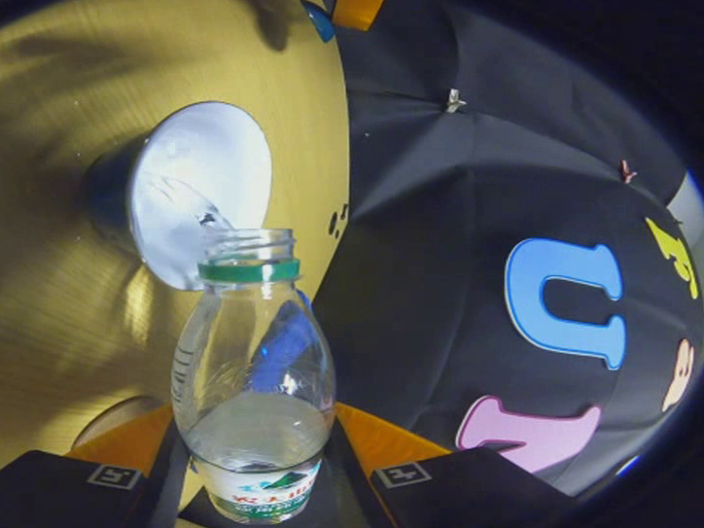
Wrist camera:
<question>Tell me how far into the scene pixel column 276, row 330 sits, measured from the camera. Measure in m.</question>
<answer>Approx. 0.097 meters</answer>
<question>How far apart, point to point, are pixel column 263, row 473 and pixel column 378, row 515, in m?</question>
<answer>Approx. 0.051 meters</answer>
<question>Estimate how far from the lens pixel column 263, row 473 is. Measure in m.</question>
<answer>Approx. 0.087 meters</answer>
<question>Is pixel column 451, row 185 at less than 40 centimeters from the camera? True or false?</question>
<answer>False</answer>
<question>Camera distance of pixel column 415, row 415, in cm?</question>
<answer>Approx. 46.7 centimeters</answer>
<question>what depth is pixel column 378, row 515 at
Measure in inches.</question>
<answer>Approx. 2.3 inches</answer>
